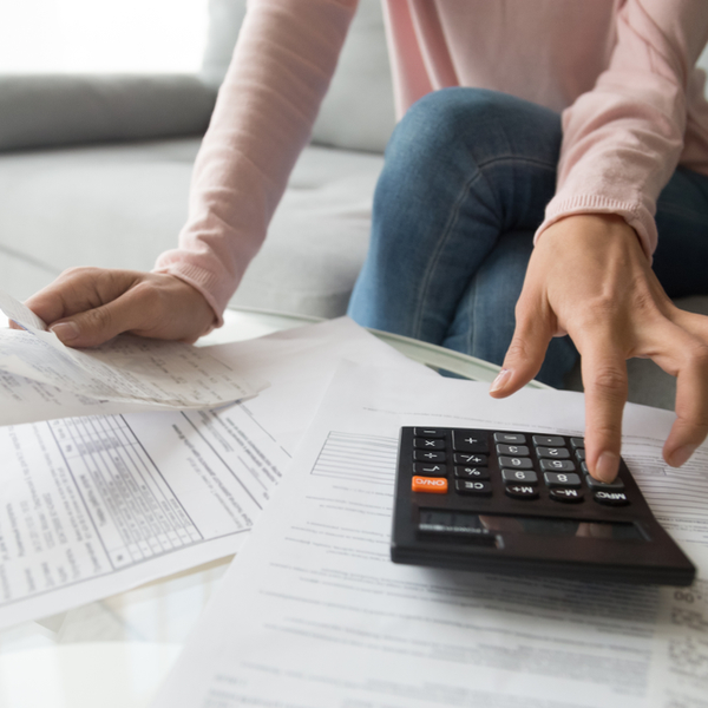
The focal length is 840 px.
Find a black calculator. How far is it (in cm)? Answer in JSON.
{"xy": [523, 510], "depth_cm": 34.7}
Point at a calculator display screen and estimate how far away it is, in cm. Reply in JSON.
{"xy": [525, 525], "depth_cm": 33.9}
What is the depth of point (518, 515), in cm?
34.5
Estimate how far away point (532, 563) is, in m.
0.320
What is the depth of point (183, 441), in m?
0.420
